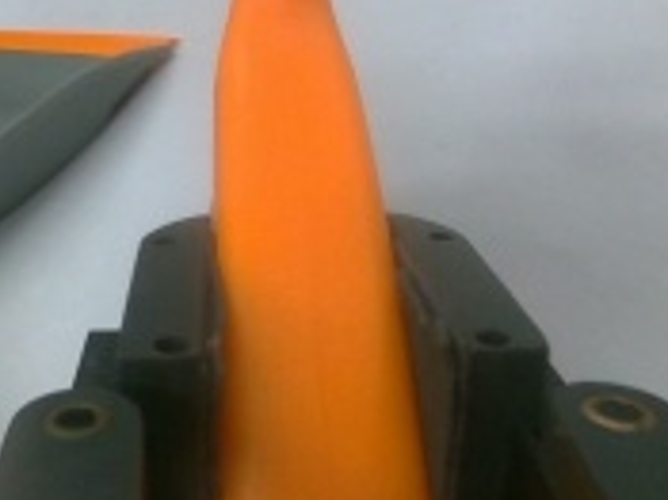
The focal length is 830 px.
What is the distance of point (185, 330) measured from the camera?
0.255 ft

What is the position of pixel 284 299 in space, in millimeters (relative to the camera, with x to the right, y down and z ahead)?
(-5, 5, 87)

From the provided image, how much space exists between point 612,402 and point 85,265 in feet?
0.55

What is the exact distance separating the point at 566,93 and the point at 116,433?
15.0 centimetres

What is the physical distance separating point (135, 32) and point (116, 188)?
0.261 ft

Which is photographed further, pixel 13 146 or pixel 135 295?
pixel 13 146

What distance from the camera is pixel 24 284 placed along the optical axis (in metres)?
0.22

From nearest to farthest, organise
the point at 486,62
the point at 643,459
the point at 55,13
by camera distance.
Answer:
the point at 643,459 < the point at 486,62 < the point at 55,13

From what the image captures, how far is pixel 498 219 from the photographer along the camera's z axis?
176 millimetres

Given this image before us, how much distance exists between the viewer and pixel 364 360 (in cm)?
8.5

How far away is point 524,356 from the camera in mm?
76

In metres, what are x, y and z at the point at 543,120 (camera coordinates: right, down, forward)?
(0.045, -0.028, 0.188)

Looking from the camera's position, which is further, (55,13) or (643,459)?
(55,13)

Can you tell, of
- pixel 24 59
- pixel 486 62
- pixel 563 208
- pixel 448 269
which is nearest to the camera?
pixel 448 269

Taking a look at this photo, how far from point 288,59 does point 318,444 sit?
0.155ft

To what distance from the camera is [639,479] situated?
6.5 cm

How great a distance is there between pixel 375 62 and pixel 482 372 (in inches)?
6.24

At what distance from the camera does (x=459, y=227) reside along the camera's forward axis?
17.8 centimetres

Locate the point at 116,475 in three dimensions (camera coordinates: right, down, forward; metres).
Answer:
(-0.016, 0.017, 0.061)

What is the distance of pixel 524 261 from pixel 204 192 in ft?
0.29

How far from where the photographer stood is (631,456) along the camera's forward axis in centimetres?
6.7

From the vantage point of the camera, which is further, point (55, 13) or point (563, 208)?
point (55, 13)

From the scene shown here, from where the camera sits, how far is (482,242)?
6.84 inches
